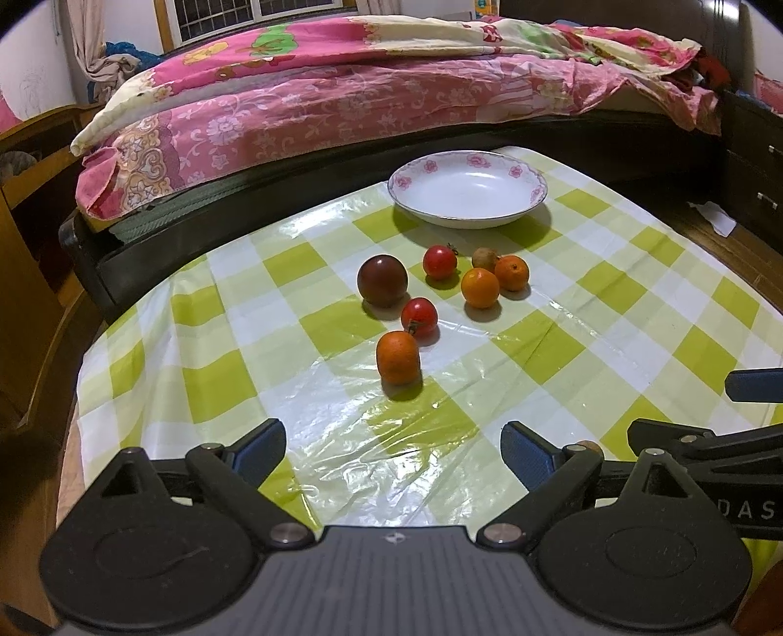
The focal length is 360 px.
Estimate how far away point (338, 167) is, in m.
0.429
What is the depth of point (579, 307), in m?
0.285
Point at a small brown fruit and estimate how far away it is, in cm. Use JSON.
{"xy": [485, 257], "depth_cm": 31.4}
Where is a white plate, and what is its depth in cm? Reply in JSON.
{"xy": [455, 188], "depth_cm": 43.0}
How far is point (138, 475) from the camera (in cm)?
6.9
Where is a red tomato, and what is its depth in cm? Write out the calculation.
Location: (420, 314)
Opposite edges: (419, 297), (419, 335)
Size in the image = 335 - 297 = 38 px
Actual size ≈ 2.9 cm
Distance = focal length × actual size / size in the image = 360 × 2.9 / 38 = 27.5 cm
